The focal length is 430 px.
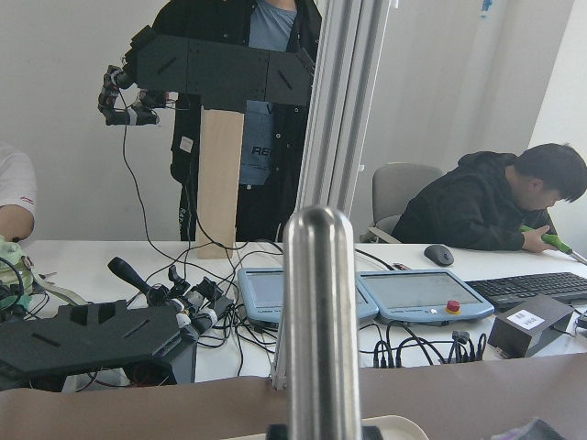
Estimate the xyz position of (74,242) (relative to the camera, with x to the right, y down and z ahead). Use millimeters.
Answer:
(-598, 54, 1163)

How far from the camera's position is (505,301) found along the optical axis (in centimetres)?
109.2

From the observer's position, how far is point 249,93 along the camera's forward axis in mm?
1032

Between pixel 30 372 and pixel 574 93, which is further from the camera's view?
pixel 574 93

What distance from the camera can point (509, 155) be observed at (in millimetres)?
1623

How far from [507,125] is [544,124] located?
6.76 inches

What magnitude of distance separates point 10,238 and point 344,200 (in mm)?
991

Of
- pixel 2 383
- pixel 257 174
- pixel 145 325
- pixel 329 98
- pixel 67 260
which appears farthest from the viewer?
pixel 257 174

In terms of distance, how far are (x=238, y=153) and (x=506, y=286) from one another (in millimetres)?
819

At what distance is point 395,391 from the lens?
0.615 meters

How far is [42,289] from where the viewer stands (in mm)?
847

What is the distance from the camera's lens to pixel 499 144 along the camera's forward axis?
2.249 metres

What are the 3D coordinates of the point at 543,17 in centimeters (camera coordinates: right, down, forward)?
(118.5, -97.4, 201.4)

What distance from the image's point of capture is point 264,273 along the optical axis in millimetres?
1063

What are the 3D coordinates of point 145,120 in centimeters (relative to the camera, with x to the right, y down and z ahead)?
(-44.1, -30.3, 126.5)

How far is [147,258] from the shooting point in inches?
44.37

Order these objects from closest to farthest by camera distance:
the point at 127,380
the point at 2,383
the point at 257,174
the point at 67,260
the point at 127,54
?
the point at 2,383, the point at 127,380, the point at 127,54, the point at 67,260, the point at 257,174

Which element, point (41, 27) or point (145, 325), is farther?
point (41, 27)

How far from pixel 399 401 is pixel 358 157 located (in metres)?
0.354

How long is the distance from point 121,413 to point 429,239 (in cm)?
129.8

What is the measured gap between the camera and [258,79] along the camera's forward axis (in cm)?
102.4

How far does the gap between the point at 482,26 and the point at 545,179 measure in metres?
1.219

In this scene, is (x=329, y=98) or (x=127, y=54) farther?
(x=127, y=54)
